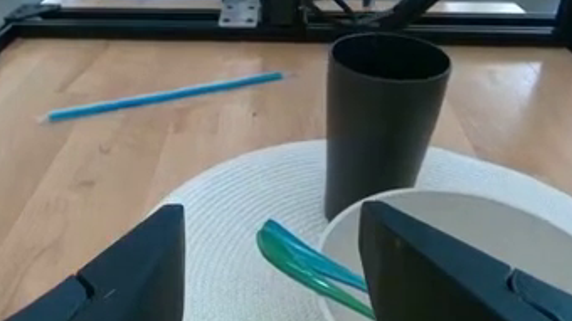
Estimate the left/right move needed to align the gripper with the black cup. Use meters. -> Right 0.091 m.
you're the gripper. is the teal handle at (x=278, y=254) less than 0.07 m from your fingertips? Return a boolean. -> False
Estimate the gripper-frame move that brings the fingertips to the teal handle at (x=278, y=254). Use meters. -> Right 0.017 m, down 0.087 m, forward 0.121 m.
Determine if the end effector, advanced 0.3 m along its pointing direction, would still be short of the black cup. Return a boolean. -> False
